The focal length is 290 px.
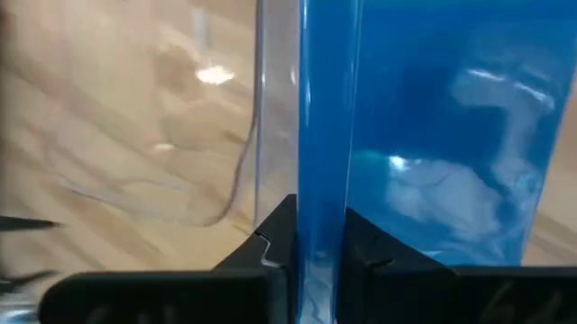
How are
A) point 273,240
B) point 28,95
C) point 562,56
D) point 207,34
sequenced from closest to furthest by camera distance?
point 273,240, point 562,56, point 207,34, point 28,95

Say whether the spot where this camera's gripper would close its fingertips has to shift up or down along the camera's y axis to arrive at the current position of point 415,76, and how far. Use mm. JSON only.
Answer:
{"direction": "up", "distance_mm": 71}

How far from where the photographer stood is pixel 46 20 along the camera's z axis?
35.9cm

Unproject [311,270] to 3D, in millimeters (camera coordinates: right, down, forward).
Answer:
(6, 27, 74)

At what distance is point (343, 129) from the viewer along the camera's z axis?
66 millimetres

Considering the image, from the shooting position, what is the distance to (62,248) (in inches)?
17.52

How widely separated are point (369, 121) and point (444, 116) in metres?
0.045

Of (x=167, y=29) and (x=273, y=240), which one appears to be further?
(x=167, y=29)

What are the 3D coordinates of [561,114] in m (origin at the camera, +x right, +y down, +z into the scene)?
(0.160, -0.028, 0.171)

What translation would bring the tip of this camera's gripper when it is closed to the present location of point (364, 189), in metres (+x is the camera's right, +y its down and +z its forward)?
(0.042, 0.000, 0.091)

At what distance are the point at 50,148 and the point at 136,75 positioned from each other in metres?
0.205

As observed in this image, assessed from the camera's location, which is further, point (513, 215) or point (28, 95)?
point (28, 95)

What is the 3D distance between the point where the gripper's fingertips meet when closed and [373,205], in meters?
0.106

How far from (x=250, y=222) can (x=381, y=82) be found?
18.5 cm

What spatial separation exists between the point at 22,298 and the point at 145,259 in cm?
32.7

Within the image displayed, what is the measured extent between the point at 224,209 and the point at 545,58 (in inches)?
10.84

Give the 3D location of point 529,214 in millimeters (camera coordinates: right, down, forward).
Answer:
(161, 35, 194)

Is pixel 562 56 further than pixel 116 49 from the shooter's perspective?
No

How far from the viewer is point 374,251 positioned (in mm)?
66

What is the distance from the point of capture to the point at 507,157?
181 mm

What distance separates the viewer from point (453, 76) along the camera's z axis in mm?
175

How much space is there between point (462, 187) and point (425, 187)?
24mm

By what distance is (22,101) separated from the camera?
410mm

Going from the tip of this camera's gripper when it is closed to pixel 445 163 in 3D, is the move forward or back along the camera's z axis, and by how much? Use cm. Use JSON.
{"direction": "forward", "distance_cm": 8.1}

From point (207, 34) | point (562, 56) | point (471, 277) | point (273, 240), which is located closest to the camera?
point (471, 277)

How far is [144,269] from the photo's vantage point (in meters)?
0.377

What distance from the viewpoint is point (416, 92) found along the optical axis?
0.181m
